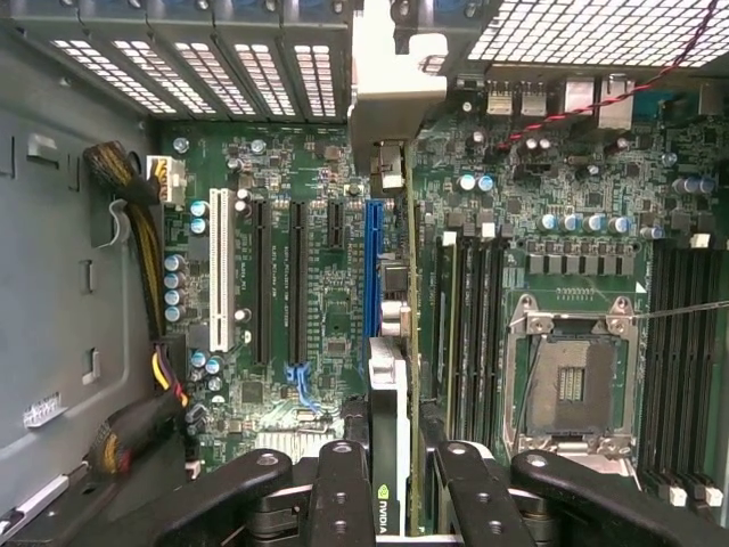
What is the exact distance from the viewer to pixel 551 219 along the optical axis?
0.795ft

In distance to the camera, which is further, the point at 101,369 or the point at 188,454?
the point at 188,454

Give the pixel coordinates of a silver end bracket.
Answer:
(393, 80)

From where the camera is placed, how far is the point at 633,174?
0.249 metres

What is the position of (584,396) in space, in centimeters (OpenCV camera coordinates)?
(12.7, 6.7, 25.6)

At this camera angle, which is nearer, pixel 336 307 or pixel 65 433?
pixel 65 433

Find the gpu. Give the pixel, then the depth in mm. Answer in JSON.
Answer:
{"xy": [390, 399], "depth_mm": 131}

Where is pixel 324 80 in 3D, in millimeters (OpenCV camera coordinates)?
(-16, -80, 180)

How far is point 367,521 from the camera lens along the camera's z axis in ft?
0.249

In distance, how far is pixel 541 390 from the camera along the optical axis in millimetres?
255

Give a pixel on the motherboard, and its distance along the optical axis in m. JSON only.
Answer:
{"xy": [309, 331], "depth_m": 0.251}

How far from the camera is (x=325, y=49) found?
0.496 feet

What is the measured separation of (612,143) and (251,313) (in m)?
0.220

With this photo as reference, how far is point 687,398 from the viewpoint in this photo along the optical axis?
0.838 ft

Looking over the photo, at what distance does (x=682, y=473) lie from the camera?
0.257 meters

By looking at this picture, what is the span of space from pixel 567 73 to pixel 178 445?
10.56 inches

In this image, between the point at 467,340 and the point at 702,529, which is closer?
the point at 702,529

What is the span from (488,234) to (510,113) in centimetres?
6.4

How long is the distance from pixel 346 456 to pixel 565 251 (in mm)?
197

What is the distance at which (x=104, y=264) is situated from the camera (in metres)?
0.202

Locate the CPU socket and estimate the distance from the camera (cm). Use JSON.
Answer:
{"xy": [575, 382], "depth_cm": 25.7}
